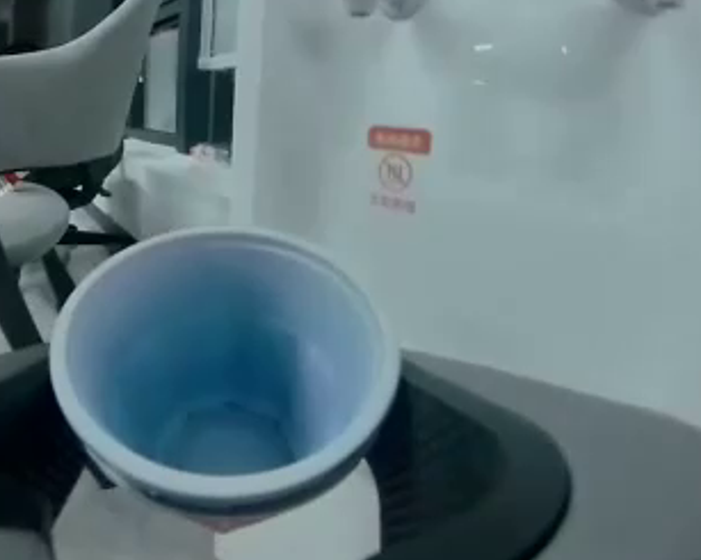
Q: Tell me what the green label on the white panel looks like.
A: The label is red, not green, with a crossed-out circle symbol.
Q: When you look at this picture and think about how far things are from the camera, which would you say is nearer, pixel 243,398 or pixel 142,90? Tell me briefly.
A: I'd say pixel 243,398.
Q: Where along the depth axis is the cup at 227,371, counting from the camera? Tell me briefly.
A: The camera is 10.6 centimetres from the cup at 227,371.
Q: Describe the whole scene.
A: An open, pale blue-looking cup stands on a black tray in front of a white machine that looks like a water dispenser. A red and white warning label is on the machine's panel. A light-coloured chair and some windows or dark frames are visible in the background on the left.
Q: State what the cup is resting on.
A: The cup is on a black tray at the base of a white machine.
